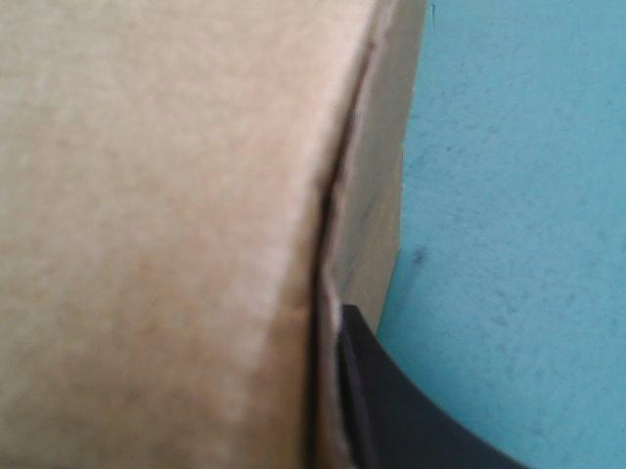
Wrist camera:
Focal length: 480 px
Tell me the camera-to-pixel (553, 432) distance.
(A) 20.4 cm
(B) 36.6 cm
A

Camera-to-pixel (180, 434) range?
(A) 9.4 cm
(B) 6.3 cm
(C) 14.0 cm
B

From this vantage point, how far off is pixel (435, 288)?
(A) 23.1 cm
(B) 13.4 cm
A

